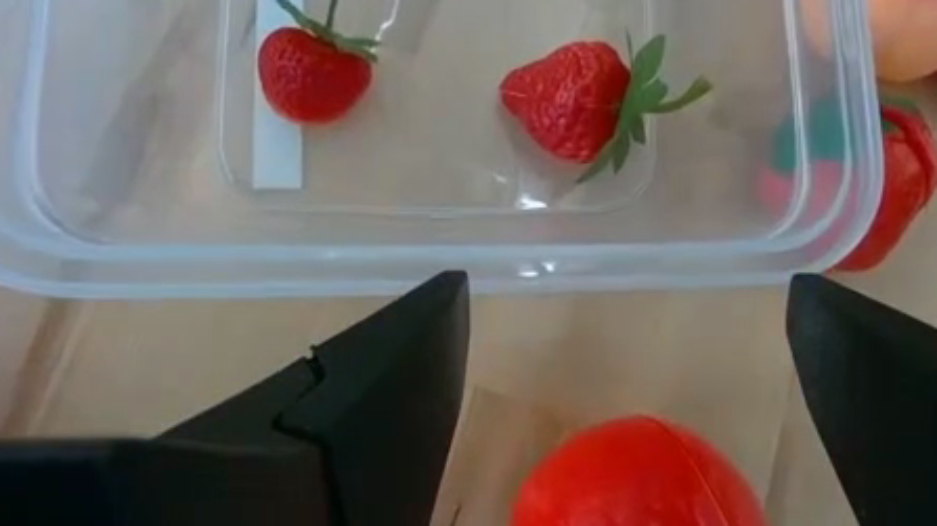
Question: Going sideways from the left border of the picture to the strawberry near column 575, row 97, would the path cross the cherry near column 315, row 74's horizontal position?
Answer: yes

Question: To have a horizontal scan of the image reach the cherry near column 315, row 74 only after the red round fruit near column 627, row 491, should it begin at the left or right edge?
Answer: right

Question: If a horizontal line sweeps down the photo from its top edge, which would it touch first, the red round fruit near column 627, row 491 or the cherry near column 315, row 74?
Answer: the cherry

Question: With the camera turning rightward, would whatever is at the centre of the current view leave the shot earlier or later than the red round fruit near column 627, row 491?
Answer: earlier

